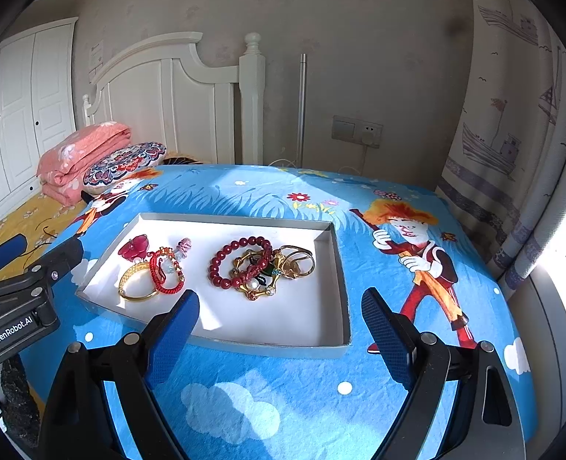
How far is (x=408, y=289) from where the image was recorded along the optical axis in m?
0.240

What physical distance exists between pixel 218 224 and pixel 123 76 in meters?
1.278

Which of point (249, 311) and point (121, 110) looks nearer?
point (249, 311)

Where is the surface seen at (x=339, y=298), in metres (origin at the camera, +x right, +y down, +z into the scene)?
(0.056, 0.068, 0.216)

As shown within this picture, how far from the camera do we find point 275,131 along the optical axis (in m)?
0.814

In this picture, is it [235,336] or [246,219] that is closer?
[235,336]

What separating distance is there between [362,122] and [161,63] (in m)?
0.922

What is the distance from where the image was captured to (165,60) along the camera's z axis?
0.711 m

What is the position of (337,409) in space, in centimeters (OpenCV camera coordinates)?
(4.4, 14.5, 13.8)

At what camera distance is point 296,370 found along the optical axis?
0.553 ft

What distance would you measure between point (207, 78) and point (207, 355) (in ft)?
3.045

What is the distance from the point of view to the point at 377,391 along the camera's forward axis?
0.147 meters

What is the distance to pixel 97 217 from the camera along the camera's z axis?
1.131 ft

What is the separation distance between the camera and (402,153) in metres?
0.689

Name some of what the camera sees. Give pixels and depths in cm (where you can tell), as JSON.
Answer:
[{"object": "blue cloth", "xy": [243, 394], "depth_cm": 14.8}, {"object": "pink bead charm", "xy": [185, 244], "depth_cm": 27.1}, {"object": "gold bamboo-style bangle", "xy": [260, 280]}, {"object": "white tray", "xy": [337, 277], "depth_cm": 23.7}]

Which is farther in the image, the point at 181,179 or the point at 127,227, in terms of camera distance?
the point at 181,179

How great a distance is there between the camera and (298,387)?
156 millimetres

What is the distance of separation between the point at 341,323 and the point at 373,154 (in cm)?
70.1
